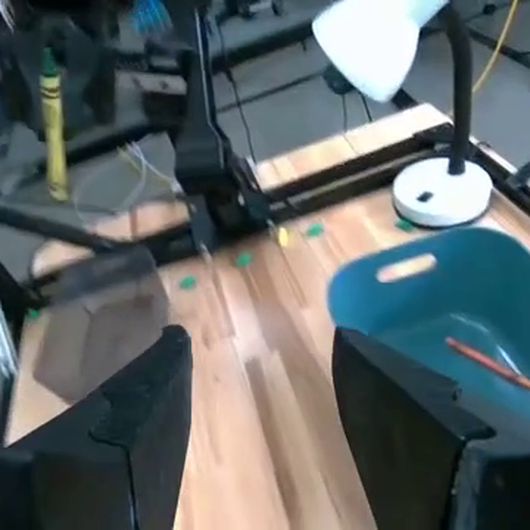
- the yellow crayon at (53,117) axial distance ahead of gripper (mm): 187
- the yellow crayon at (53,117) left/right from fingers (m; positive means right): -0.107
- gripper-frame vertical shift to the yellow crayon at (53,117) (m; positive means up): 0.040
